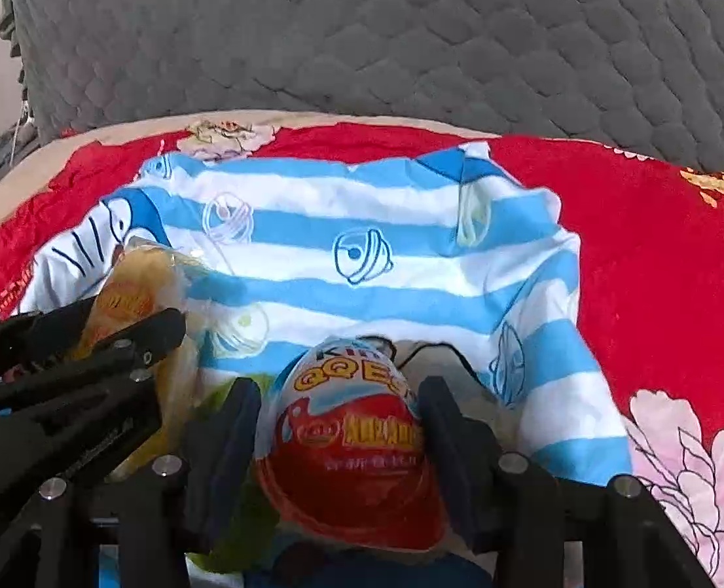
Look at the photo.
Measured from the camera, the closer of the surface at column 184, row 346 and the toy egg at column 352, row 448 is the toy egg at column 352, row 448.
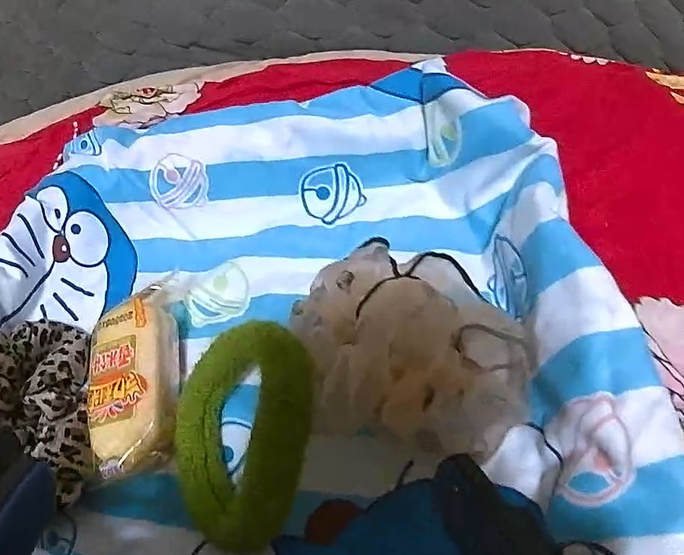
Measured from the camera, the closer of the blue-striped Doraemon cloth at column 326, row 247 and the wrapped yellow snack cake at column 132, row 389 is the wrapped yellow snack cake.
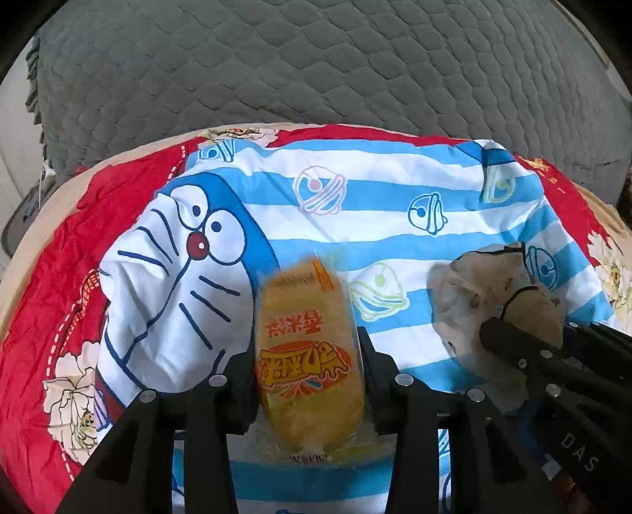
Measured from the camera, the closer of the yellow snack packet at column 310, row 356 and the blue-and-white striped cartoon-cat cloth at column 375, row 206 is the yellow snack packet.
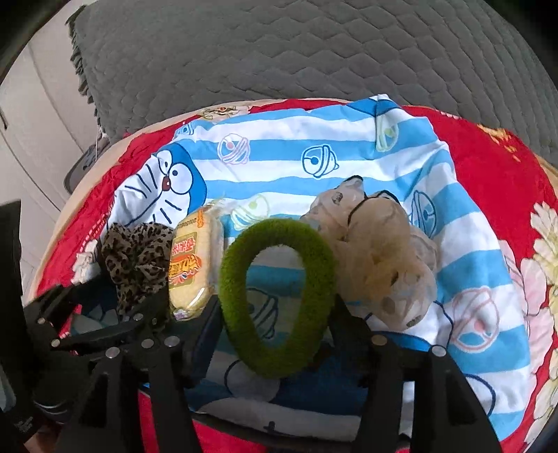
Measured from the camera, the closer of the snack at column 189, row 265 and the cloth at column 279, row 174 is the snack.
